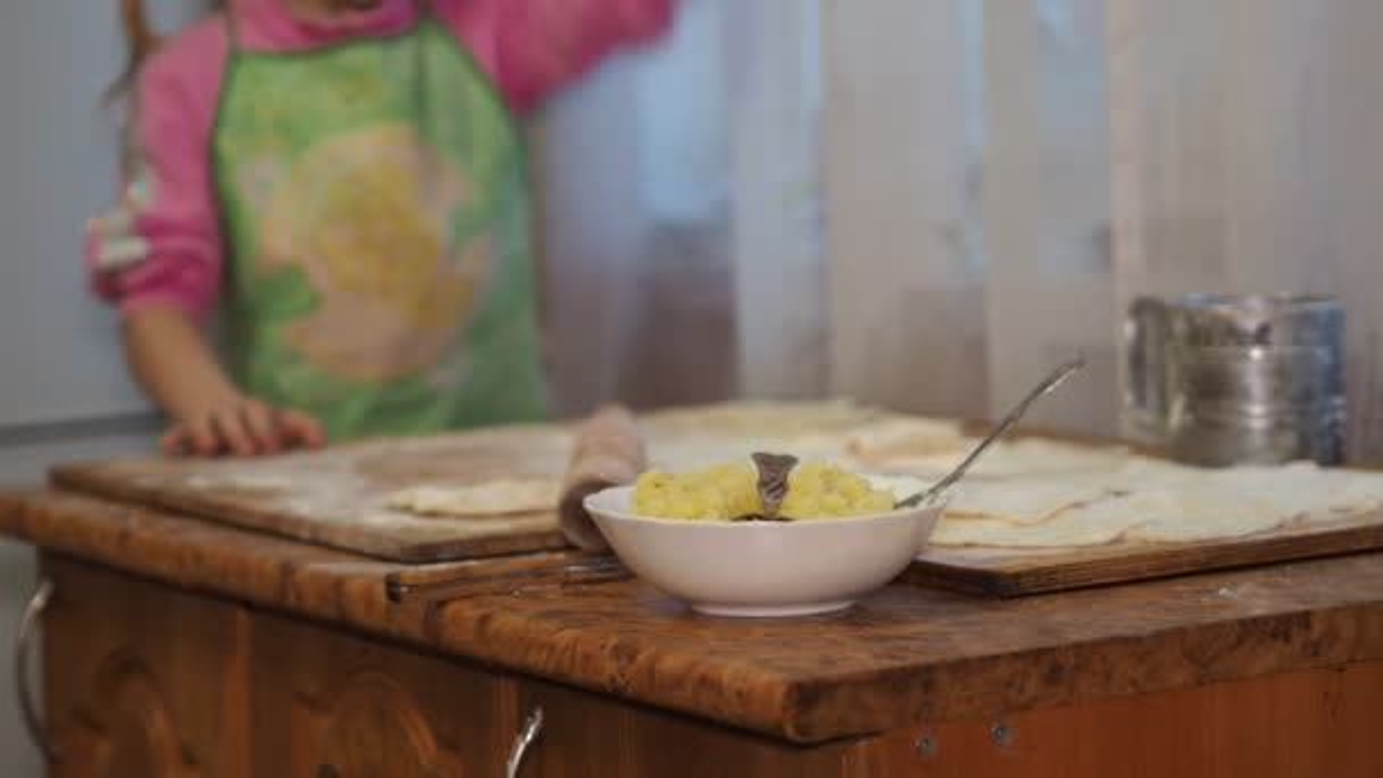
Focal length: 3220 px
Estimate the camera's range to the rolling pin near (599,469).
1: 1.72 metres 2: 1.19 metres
1
